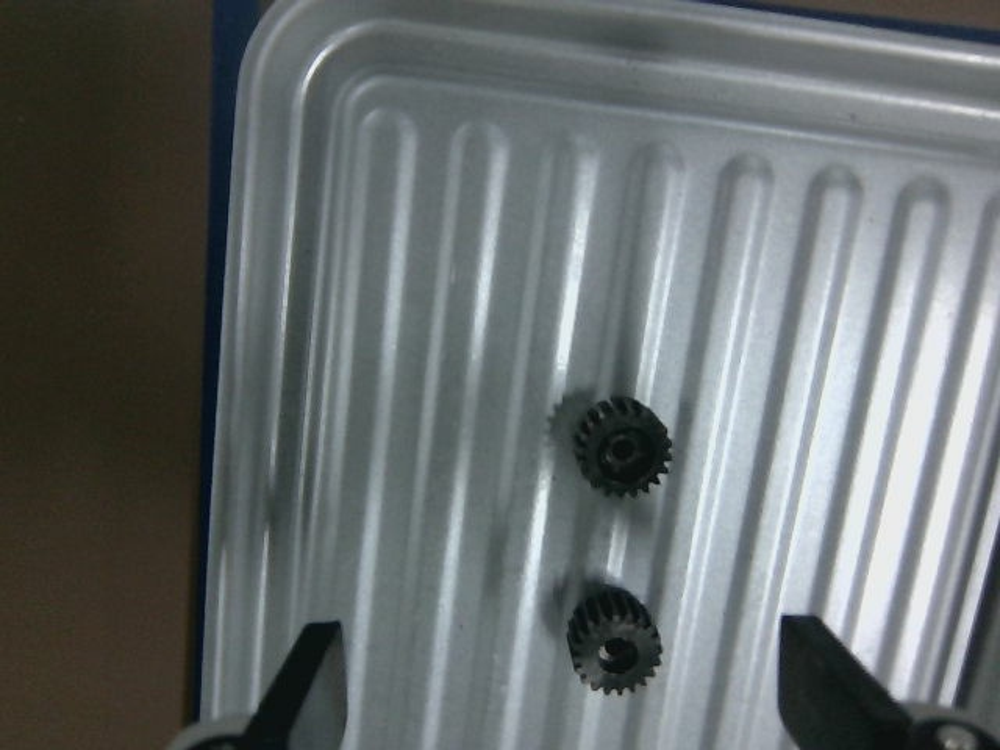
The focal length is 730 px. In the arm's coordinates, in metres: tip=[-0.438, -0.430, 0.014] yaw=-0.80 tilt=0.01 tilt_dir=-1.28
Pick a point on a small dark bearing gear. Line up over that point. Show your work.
Small dark bearing gear: at (622, 444)
Going straight down, the gripper lands at: (550, 599)
Gap right in the image ≈ 0.016 m
Gap up in the image ≈ 0.041 m
Image right, in the arm's axes = (cos(yaw), sin(yaw)) = (cos(-0.80), sin(-0.80)) = (0.697, -0.717)
Image up, in the arm's axes = (-sin(yaw), cos(yaw)) = (0.717, 0.697)
Move = gap right × image right + gap up × image up = 0.016 × (0.697, -0.717) + 0.041 × (0.717, 0.697) = (0.041, 0.017) m
Target = tip + move = (-0.438, -0.430) + (0.041, 0.017) = (-0.397, -0.413) m
Distance to move = √(0.041² + 0.017²) = 0.044 m
Lined up before the move (within 0.02 m)? 0.044 ≥ 0.02, so no
